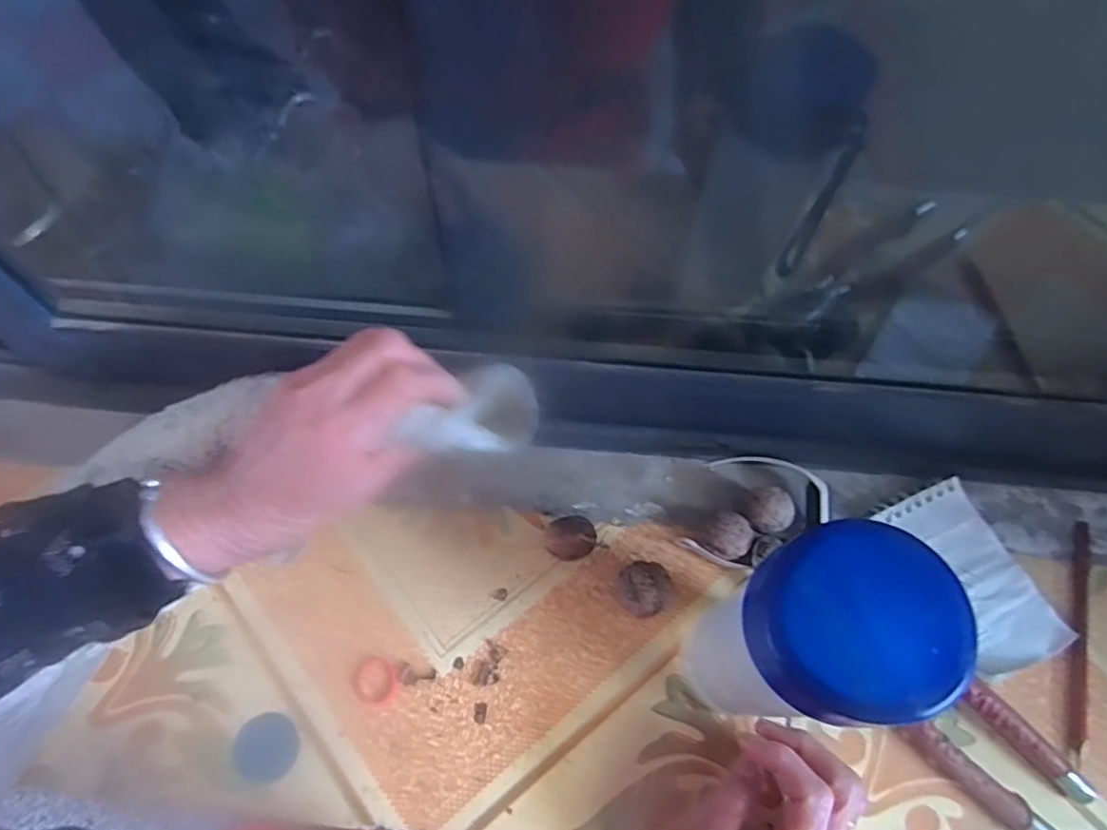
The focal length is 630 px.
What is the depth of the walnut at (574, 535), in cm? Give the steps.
Edges: (545, 538), (597, 538)
Real size ≈ 3.5 cm
Size in pixels = 597 - 545 = 52 px
Depth = focal length * real size / size in pixels = 630 * 3.5 / 52 = 42.4 cm
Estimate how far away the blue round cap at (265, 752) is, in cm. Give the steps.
Edges: (266, 712), (265, 783)
Real size ≈ 4.3 cm
Size in pixels = sqrt((266 - 265)^2 + (783 - 712)^2) = 71 px
Depth = focal length * real size / size in pixels = 630 * 4.3 / 71 = 38.2 cm
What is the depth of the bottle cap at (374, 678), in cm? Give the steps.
Edges: (377, 656), (377, 707)
Real size ≈ 3.2 cm
Size in pixels = 707 - 656 = 51 px
Depth = focal length * real size / size in pixels = 630 * 3.2 / 51 = 39.5 cm
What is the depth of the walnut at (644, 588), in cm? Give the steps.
Edges: (644, 560), (644, 617)
Real size ≈ 3.7 cm
Size in pixels = 617 - 560 = 57 px
Depth = focal length * real size / size in pixels = 630 * 3.7 / 57 = 40.9 cm
